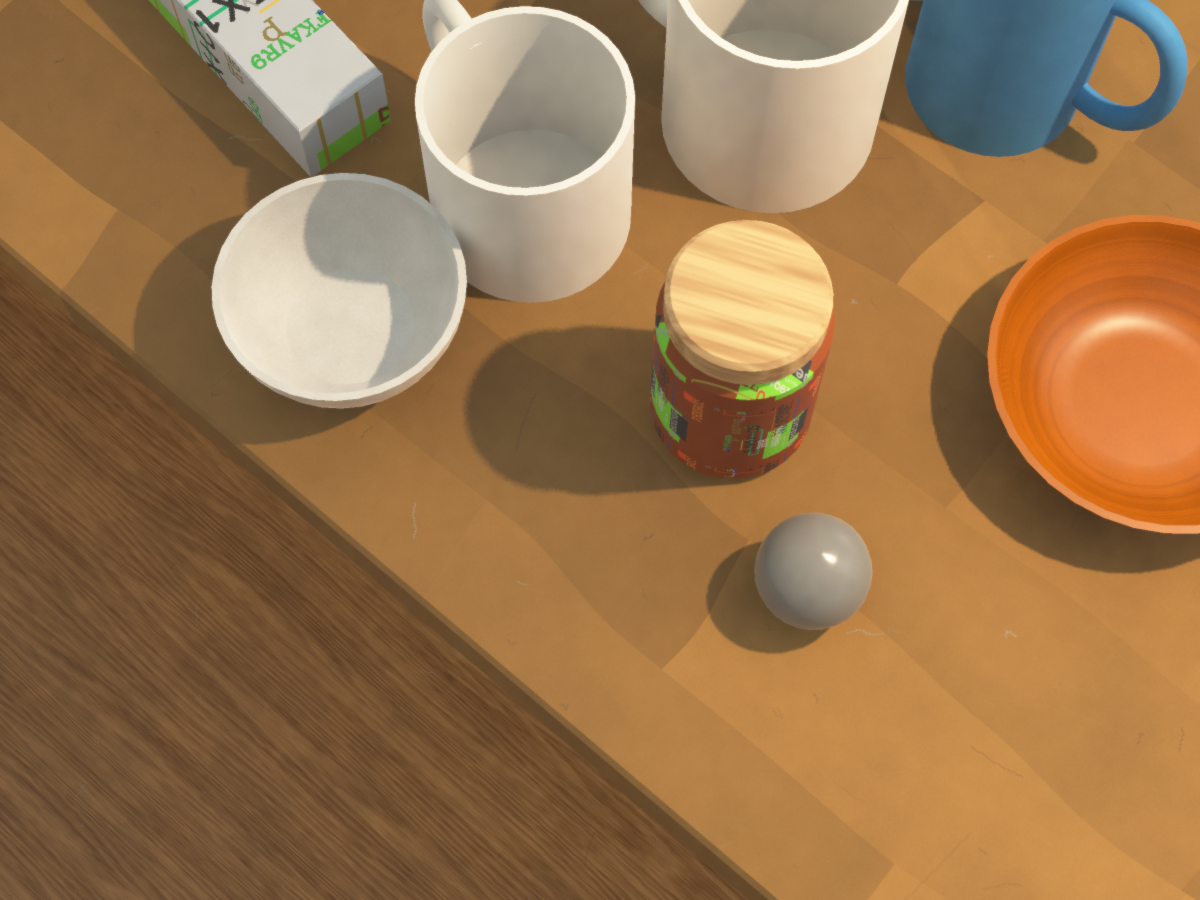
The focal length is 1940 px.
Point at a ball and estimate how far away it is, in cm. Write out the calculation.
Pixel: (813, 571)
Edge pixels: (787, 519), (839, 623)
Apparent span = sqrt((839 - 787)^2 + (623 - 519)^2) = 116 px
Physical span ≈ 4.2 cm
Distance from the camera = focal length * physical span / apparent span = 1940 * 4.2 / 116 = 70.2 cm
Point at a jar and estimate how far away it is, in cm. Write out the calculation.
Pixel: (740, 348)
Edge pixels: (654, 342), (827, 356)
Apparent span = sqrt((827 - 654)^2 + (356 - 342)^2) = 174 px
Physical span ≈ 6.0 cm
Distance from the camera = focal length * physical span / apparent span = 1940 * 6.0 / 174 = 66.9 cm
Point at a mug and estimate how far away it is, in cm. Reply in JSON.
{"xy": [1029, 70], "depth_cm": 74.2}
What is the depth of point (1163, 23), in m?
0.713
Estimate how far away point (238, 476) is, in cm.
162.8
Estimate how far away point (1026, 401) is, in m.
0.746
